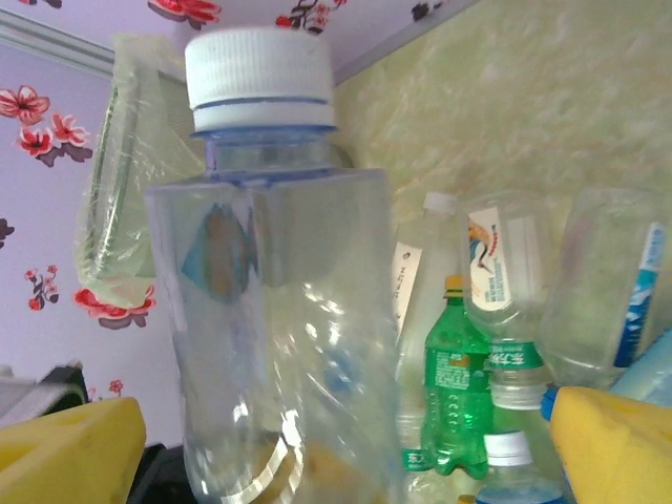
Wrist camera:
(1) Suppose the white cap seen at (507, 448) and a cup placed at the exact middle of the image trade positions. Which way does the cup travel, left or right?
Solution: Right
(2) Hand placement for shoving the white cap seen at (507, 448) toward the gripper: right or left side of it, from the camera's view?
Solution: Right
